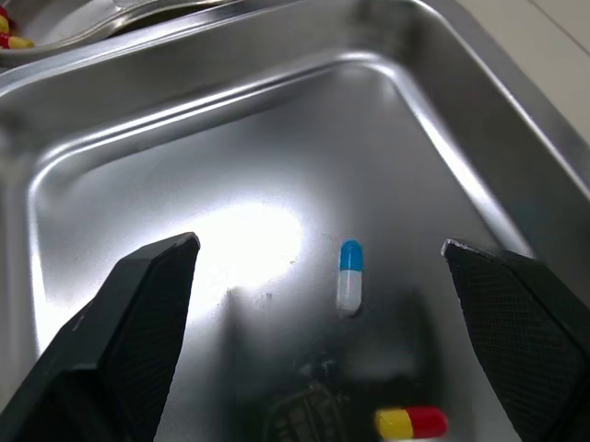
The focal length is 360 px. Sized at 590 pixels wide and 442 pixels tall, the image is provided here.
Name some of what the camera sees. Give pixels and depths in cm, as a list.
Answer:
- red-yellow capsule (411, 422): 9.9 cm
- blue-white capsule (349, 275): 11.9 cm

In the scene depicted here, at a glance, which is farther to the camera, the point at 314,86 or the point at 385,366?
the point at 314,86

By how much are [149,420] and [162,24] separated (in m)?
0.140

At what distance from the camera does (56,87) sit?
0.446 ft

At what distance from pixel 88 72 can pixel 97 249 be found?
6.8 centimetres

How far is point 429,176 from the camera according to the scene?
0.467ft

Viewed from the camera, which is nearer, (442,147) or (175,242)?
(175,242)

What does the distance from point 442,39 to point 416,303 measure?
0.104 meters

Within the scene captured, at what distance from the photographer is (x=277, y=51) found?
6.03 inches

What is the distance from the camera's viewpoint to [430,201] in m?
0.138

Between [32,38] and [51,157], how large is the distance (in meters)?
0.091

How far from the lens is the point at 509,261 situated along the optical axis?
7.6cm

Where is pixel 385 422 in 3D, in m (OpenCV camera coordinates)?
(0.025, 0.056, 0.100)

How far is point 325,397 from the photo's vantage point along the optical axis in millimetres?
109

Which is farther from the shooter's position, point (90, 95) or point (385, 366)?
point (90, 95)

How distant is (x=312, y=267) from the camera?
0.419 ft

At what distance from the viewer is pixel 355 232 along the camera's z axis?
13.3 centimetres

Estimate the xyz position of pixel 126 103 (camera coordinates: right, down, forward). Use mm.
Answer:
(-70, -49, 147)
